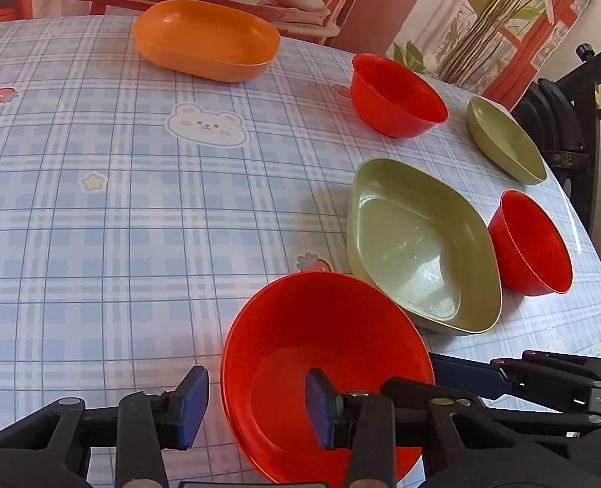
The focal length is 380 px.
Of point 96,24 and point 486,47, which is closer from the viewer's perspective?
point 96,24

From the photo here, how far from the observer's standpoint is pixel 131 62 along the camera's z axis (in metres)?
0.30

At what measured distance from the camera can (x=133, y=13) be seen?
18.83 inches

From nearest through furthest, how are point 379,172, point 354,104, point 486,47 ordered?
point 379,172
point 354,104
point 486,47

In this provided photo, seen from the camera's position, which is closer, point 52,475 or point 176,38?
point 52,475

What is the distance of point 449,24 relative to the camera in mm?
606

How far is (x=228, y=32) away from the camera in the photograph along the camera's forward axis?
1.221ft

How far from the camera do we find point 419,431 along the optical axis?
87 mm

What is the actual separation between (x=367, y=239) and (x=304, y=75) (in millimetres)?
208

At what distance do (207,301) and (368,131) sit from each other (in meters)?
0.24

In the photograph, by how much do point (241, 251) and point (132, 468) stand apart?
0.595ft

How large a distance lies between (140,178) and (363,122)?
0.23 meters

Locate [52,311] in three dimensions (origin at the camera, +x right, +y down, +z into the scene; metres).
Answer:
(-0.128, 0.033, 0.168)

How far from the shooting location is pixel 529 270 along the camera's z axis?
28.0 centimetres

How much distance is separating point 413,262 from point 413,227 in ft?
0.11

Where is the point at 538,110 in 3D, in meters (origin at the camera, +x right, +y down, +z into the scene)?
(0.611, -0.350, 0.804)

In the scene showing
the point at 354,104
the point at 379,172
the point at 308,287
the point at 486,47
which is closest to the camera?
the point at 308,287

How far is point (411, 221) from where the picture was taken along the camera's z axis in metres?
0.31

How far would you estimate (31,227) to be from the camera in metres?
0.19

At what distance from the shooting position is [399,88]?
39.4cm

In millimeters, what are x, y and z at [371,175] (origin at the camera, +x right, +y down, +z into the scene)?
(55, -54, 295)
